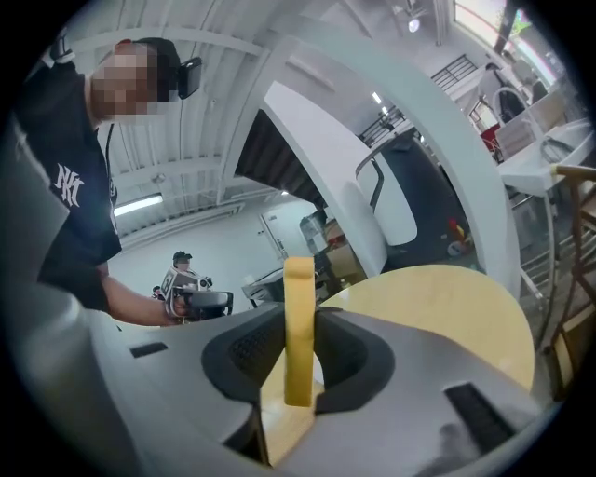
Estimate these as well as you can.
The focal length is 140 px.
Input: I need to know which of pixel (x=424, y=247) and pixel (x=206, y=223) is farther from the camera.
Output: Of pixel (x=424, y=247) and pixel (x=206, y=223), the one sitting further away is pixel (x=206, y=223).
Input: what is distance of pixel (x=293, y=200) to the camera
Output: From where the picture was taken, pixel (x=293, y=200) is about 4.70 m away.
Input: What distance separates pixel (x=357, y=140) from the camera?
Output: The distance from the camera to pixel (x=357, y=140) is 2.79 m.
Input: What depth does the camera see pixel (x=278, y=197) at?
Output: The depth of pixel (x=278, y=197) is 4.39 m.
